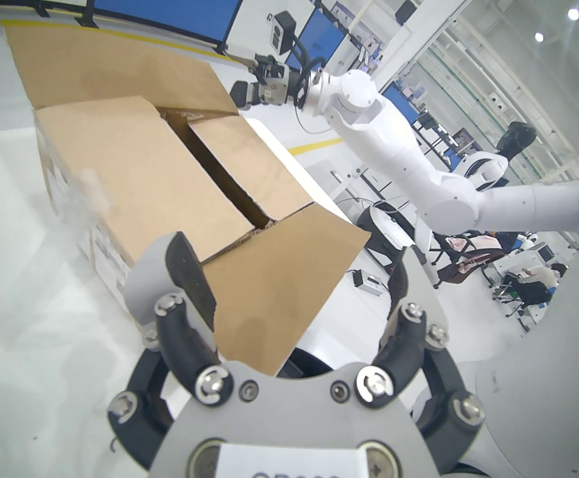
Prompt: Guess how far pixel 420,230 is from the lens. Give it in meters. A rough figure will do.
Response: It's 1.93 m away.

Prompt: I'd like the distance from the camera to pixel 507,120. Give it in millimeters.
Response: 4473 mm, roughly.

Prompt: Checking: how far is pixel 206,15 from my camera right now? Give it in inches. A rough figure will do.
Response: It's 85 in away.

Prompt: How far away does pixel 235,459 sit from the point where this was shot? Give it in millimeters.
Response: Estimated at 49 mm.

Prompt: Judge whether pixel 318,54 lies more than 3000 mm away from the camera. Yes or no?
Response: yes

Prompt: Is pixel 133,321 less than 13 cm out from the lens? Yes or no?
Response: no

